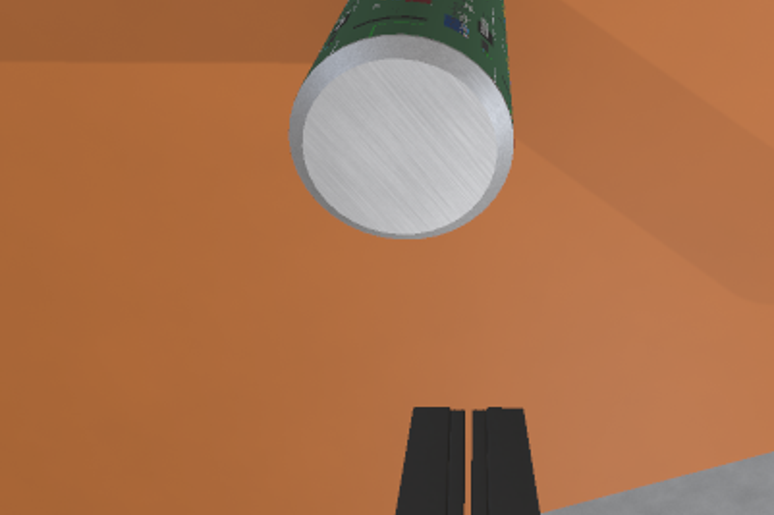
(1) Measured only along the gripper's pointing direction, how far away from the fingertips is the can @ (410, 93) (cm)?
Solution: 8.9 centimetres along the approach axis.
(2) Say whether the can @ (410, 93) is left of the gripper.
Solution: yes
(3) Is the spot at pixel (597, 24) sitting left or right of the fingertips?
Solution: That's right.
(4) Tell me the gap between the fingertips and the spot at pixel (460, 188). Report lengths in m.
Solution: 0.089 metres in a straight line.
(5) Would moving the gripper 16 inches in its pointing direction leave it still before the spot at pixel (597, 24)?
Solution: no
